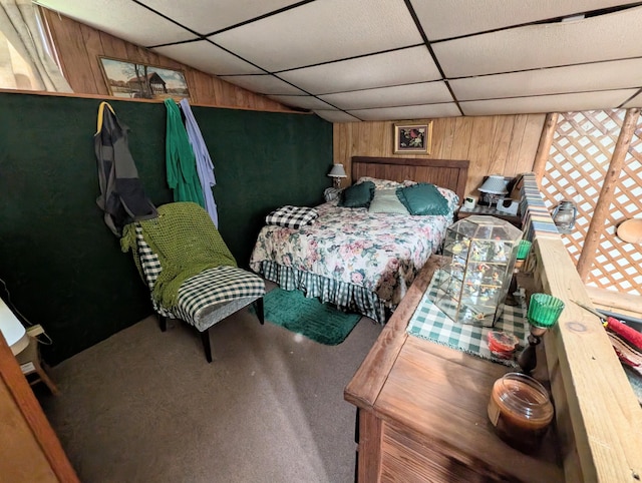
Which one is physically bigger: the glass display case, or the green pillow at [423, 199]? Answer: green pillow
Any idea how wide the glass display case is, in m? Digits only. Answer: 0.25
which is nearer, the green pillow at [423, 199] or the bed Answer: bed
